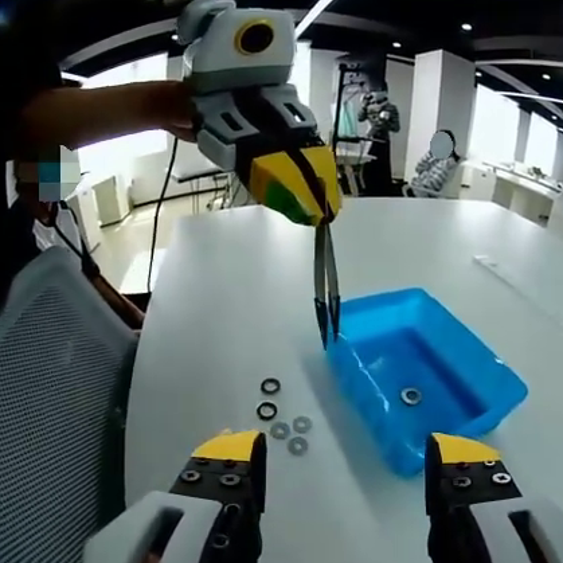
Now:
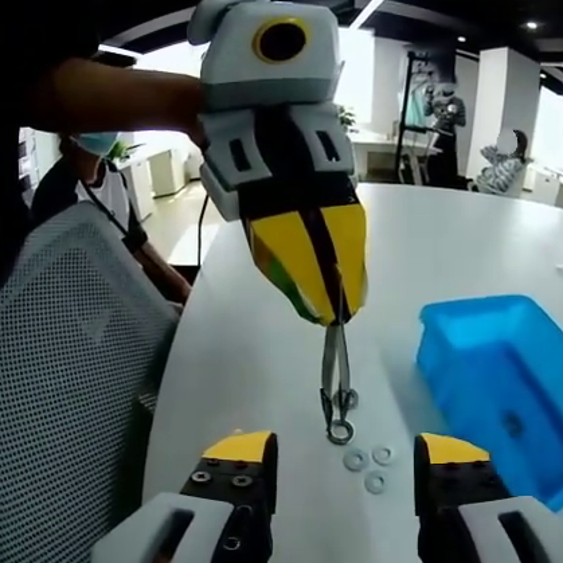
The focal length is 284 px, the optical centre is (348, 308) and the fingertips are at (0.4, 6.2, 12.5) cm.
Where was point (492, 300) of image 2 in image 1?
[387, 295]
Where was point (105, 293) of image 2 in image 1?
[77, 326]
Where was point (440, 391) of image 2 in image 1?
[343, 372]
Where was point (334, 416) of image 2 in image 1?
[262, 400]
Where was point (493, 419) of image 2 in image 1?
[393, 393]
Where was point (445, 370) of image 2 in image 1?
[348, 356]
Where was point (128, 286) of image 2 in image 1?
[94, 315]
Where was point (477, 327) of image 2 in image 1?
[377, 318]
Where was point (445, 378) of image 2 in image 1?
[348, 362]
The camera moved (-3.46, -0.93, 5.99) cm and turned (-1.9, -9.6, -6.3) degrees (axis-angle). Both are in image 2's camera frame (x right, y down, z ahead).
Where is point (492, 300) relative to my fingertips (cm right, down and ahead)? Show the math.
In image 1: (387, 295)
Lens distortion: too large to triangulate
Depth by eye ≈ 22.4 cm
Right of the camera ≈ 12.4 cm
Down from the camera ≈ -0.7 cm
Offset = (right, down, depth) - fingertips = (12.4, -0.7, 22.4) - (0.4, 6.2, 12.5) = (12.0, -6.9, 9.9) cm
Would closing now pinch that exact spot? no
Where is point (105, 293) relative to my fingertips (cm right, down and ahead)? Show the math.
In image 1: (77, 326)
Lens distortion: too large to triangulate
Depth by eye ≈ 17.8 cm
Right of the camera ≈ -21.0 cm
Down from the camera ≈ -1.3 cm
Offset = (right, down, depth) - fingertips = (-21.0, -1.3, 17.8) - (0.4, 6.2, 12.5) = (-21.4, -7.5, 5.3) cm
Would closing now pinch that exact spot? no
